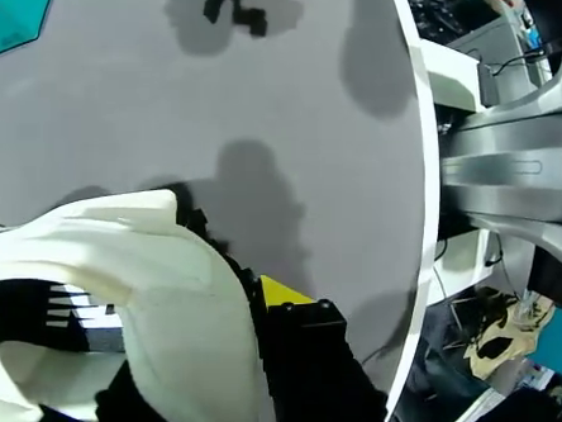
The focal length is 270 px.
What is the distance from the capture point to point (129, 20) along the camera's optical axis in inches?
9.92

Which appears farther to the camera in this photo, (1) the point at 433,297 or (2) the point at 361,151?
(1) the point at 433,297

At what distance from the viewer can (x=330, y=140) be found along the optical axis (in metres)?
0.34

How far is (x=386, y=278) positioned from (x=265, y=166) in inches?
10.14

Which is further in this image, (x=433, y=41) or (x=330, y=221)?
(x=433, y=41)

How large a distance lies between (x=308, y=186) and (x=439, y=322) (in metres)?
1.73

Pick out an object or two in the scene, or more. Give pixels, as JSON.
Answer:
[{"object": "shoe", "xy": [160, 307]}]

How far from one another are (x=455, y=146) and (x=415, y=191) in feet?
1.28

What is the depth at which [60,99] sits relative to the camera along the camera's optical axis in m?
0.24

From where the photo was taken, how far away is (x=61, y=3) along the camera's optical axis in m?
0.21

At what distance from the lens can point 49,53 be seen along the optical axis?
224 millimetres

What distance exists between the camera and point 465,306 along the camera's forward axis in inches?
59.45

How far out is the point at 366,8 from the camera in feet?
1.10

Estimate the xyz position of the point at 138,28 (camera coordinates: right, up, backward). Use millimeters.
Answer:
(-186, 240, -258)

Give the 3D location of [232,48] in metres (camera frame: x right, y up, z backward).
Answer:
(-0.059, 0.207, -0.294)

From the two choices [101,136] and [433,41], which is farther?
[433,41]

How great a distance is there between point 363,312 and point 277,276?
16.2 cm

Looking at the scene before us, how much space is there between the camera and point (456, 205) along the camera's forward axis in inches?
26.10
